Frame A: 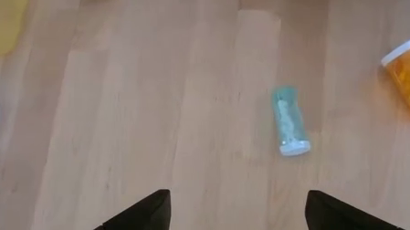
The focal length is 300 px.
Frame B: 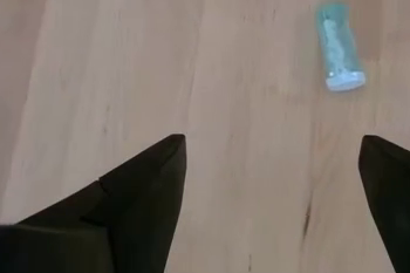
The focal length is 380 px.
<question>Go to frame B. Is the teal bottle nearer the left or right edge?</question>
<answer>right</answer>
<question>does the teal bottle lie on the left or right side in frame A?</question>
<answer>right</answer>
